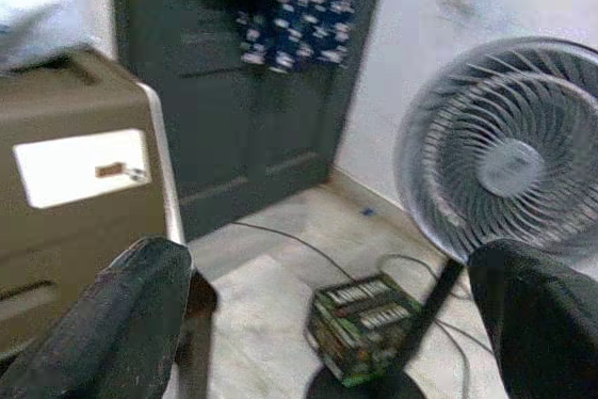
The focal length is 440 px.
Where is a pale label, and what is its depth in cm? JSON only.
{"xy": [81, 168], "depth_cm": 35.9}
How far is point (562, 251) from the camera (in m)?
0.476
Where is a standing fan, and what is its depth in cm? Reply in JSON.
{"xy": [512, 168], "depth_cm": 46.0}
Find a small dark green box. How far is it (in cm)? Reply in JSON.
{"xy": [362, 324], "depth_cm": 93.6}
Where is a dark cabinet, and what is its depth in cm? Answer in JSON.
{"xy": [256, 83], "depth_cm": 112.5}
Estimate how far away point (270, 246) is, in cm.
129.8
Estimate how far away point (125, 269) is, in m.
0.077
